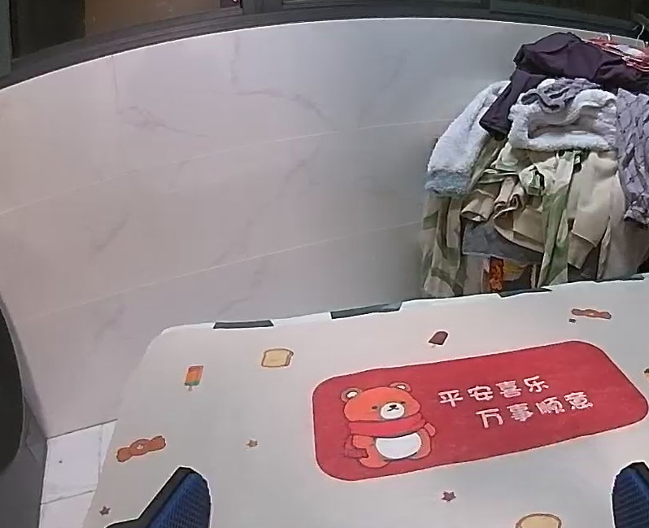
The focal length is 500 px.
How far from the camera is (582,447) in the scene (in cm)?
43.3

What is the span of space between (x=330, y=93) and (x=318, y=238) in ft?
1.307

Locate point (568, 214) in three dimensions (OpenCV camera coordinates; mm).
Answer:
(500, -114, 950)

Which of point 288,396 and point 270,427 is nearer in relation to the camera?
point 270,427

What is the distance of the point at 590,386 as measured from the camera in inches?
20.41

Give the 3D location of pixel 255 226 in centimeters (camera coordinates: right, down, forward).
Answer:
(-18.3, -10.1, 132.5)

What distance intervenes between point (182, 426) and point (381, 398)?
23.6 centimetres

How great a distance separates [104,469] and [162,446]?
7.5 centimetres

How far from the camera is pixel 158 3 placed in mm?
1199

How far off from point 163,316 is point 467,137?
0.936 meters

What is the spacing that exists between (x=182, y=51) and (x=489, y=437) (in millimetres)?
1083

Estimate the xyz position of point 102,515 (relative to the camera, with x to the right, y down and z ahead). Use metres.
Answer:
(-0.236, 0.242, 0.428)

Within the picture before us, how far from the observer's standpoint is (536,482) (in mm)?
405

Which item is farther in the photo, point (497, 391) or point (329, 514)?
point (497, 391)

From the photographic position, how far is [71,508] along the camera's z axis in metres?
1.074

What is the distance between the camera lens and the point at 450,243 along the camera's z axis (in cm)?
131.0

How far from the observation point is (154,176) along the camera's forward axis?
1.199 m

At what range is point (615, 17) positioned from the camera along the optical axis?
162.1 cm

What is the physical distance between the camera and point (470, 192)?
3.992 feet

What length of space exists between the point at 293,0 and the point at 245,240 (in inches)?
27.69

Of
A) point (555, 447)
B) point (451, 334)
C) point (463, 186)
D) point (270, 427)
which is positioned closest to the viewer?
point (555, 447)

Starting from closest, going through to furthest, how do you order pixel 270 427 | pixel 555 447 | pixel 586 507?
pixel 586 507 < pixel 555 447 < pixel 270 427
